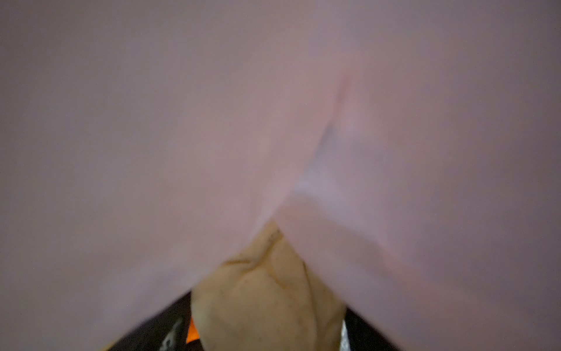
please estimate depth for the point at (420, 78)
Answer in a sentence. It's 107 millimeters away.
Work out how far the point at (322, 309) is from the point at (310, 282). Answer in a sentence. They're about 9 millimeters apart.
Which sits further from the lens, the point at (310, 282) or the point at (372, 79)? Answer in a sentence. I'd go with the point at (372, 79).
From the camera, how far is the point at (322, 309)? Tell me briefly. About 71 millimeters from the camera.
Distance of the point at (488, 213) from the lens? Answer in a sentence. It's roughly 88 millimeters from the lens.
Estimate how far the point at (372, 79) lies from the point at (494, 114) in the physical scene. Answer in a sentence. I'd say 57 millimeters.
